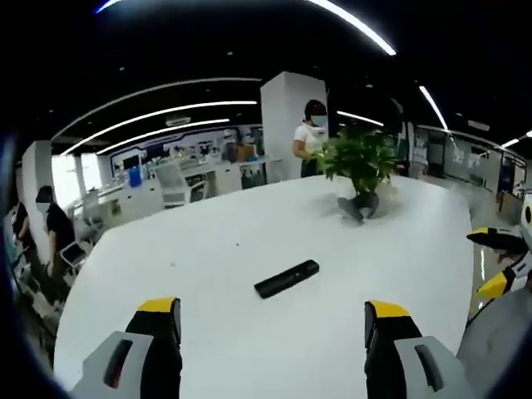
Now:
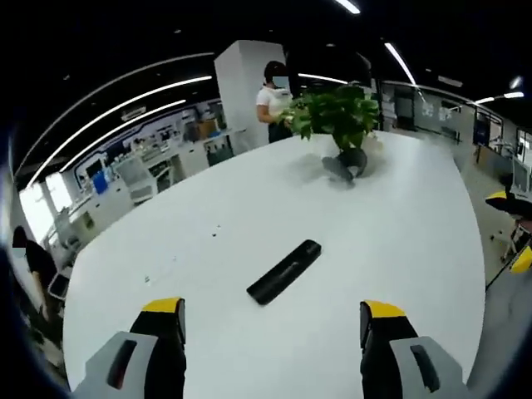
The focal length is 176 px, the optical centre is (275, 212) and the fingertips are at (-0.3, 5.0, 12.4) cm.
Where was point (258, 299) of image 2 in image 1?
[262, 294]
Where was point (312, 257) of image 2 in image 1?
[311, 272]
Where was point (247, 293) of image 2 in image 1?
[254, 288]
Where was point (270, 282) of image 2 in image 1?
[274, 283]
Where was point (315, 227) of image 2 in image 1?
[320, 252]
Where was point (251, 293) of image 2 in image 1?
[257, 288]
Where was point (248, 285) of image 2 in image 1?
[256, 282]
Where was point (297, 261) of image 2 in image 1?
[299, 273]
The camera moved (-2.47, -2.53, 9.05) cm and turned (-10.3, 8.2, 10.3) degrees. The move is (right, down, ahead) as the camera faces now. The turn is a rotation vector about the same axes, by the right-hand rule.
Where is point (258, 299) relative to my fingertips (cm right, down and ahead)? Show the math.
Same point in image 1: (262, 294)
Lens distortion: small
With the camera's turn undone = (262, 294) rotated by (10.3, -8.2, -10.3) degrees = (250, 262)
Shift in y = 262 − 299 = -37 px
Pixels from centre = 262 − 212 = 50 px
Depth = (focal length × move down − pixels from centre × move ahead) / shift = (176 × (-2.53) − 50 × 9.05) / (-37) = (-445.28 − 452.5) / (-37) = -897.78 / (-37) = 24.3 cm
Right of the camera ≈ -2.6 cm
Down from the camera ≈ 13.1 cm
From the fingertips = (right, down, depth) − fingertips = (-2.6, 13.1, 24.3) − (-0.3, 5.0, 12.4) = (-2.3, 8.1, 11.9) cm
Between the fingers? no
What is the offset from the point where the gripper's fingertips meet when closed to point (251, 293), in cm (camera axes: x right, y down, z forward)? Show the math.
Same point in image 1: (257, 288)
Lens distortion: small
With the camera's turn undone = (257, 288) rotated by (10.3, -8.2, -10.3) degrees = (244, 258)
Shift in y = 258 − 293 = -35 px
Pixels from centre = 258 − 212 = 46 px
Depth = (focal length × move down − pixels from centre × move ahead) / shift = (176 × (-2.53) − 46 × 9.05) / (-35) = (-445.28 − 416.3) / (-35) = -861.58 / (-35) = 24.6 cm
Right of the camera ≈ -3.6 cm
Down from the camera ≈ 12.1 cm
From the fingertips = (right, down, depth) − fingertips = (-3.6, 12.1, 24.6) − (-0.3, 5.0, 12.4) = (-3.3, 7.1, 12.2) cm
Between the fingers? no
